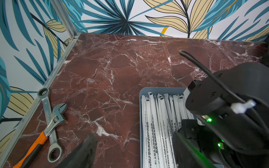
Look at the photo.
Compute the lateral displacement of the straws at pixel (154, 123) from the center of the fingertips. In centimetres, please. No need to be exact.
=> 6 cm right or so.
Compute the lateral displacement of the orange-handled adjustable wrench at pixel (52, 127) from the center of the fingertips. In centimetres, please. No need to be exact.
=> 23 cm left or so.
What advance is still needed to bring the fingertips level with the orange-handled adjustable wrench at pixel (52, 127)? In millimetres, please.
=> Roughly 122 mm ahead of the tips.
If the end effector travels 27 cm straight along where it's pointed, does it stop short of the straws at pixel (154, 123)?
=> no
